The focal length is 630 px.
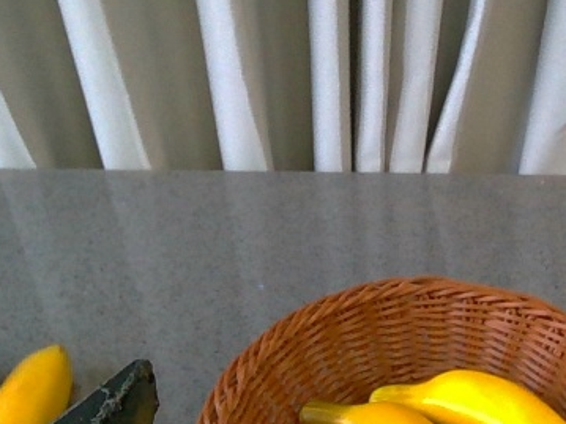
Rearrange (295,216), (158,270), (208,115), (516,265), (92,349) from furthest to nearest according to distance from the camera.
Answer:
(208,115)
(295,216)
(158,270)
(516,265)
(92,349)

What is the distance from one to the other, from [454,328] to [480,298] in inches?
0.99

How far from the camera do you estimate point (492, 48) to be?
57.8cm

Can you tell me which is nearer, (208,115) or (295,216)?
(295,216)

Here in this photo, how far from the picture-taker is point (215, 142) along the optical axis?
72.1cm

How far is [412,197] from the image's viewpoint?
0.621 meters

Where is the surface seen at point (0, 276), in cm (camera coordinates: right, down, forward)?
(-23.4, 5.5, 55.4)

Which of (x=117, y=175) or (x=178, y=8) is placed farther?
(x=117, y=175)

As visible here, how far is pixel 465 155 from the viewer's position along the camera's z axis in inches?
25.29

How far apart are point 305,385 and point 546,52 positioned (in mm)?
397

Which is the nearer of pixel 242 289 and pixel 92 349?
pixel 92 349

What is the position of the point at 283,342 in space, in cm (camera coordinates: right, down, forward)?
(0.0, 7.4, 35.6)

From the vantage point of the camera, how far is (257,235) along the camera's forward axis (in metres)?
0.580

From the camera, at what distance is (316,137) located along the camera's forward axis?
66.2cm

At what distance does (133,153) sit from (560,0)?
0.455m

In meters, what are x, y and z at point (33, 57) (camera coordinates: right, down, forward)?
(-0.260, -0.162, 0.704)

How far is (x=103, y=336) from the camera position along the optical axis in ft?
1.555

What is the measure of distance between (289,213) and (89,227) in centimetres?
18.7

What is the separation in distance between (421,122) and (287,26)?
0.162 m

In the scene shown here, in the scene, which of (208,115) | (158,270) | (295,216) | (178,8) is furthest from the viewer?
(208,115)

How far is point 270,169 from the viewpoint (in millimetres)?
693

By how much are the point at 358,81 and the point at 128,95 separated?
234mm

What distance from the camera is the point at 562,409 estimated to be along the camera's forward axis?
334 mm
